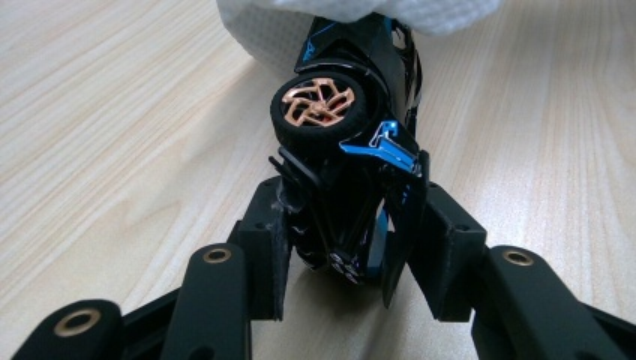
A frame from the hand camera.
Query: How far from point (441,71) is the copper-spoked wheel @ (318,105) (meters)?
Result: Approximately 0.129 m.
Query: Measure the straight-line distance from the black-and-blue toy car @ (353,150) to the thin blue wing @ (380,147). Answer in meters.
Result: Approximately 0.006 m.
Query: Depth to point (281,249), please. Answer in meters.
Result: Approximately 0.077 m.
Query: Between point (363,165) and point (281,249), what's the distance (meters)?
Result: Approximately 0.028 m.
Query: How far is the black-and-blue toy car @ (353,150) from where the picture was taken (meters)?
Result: Approximately 0.076 m.
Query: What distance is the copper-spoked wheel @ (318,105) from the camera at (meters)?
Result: Approximately 0.079 m.
